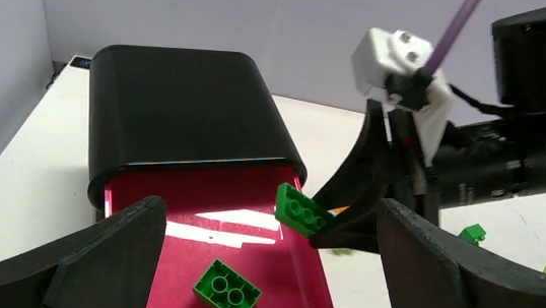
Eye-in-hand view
fingers to the small green lego @ (222, 289) forward along the gripper's axis ... 0.043m
the small green lego @ (222, 289) offset left or right of the gripper ... left by 0.045m
